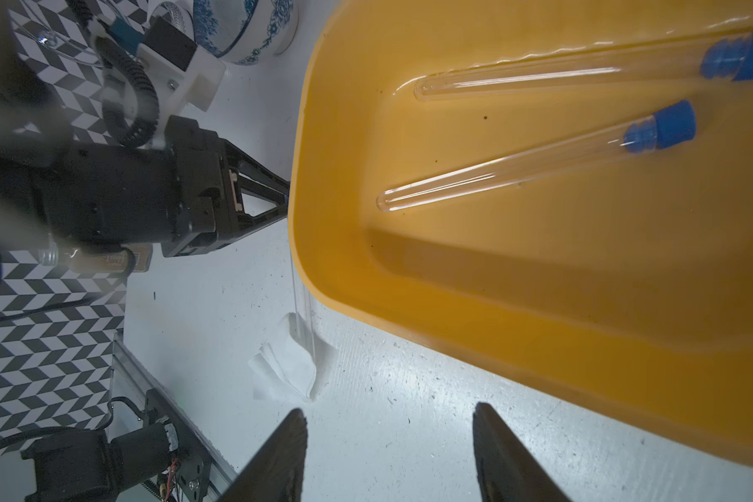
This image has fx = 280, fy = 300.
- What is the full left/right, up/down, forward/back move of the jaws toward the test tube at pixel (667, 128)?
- 12.9 centimeters to the right, 8.2 centimeters up and 7.3 centimeters forward.
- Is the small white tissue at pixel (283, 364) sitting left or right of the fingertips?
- Left.
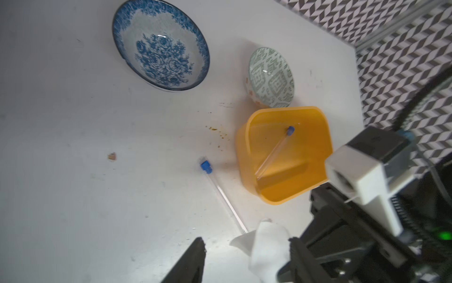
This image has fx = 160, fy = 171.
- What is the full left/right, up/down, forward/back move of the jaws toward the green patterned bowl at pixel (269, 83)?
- 7.5 centimeters to the right, 5.2 centimeters up and 33.6 centimeters forward.
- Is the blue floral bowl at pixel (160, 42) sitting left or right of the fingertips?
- Left.
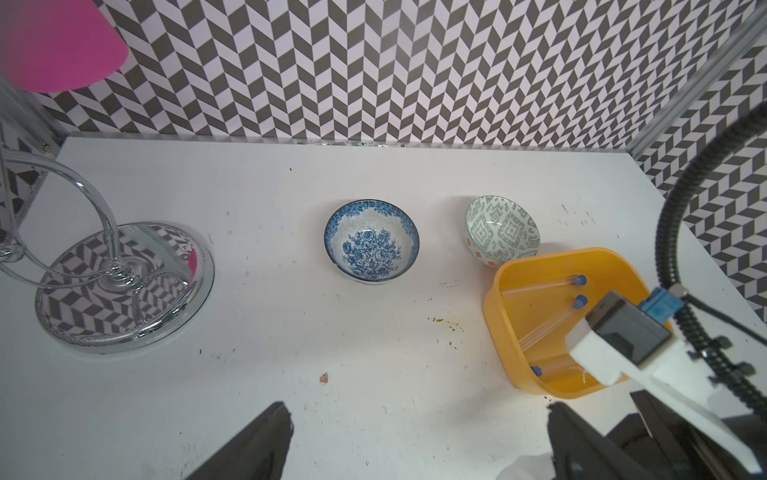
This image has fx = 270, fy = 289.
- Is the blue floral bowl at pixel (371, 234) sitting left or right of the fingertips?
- Left.
